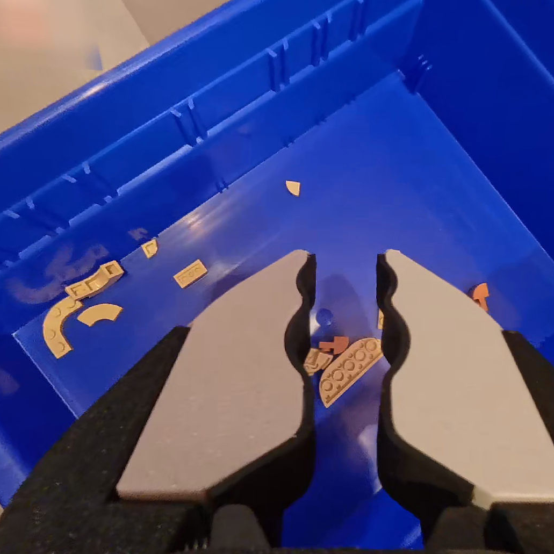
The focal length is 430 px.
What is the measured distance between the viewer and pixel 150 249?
0.808 ft

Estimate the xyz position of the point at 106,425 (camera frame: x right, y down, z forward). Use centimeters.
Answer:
(-2.8, 2.5, 7.7)

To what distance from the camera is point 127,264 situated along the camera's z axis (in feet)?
0.810

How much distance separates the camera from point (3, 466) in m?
0.187

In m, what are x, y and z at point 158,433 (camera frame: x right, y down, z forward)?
(-0.019, 0.026, 0.075)

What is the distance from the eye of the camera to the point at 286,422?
0.073 meters

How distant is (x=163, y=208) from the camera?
0.231m

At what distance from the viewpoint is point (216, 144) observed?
211 mm

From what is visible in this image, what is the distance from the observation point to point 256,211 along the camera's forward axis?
0.818 feet

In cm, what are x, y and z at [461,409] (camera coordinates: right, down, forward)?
(3.3, 2.4, 7.1)

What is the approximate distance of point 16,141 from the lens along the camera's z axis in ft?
0.502

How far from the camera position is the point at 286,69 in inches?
7.76
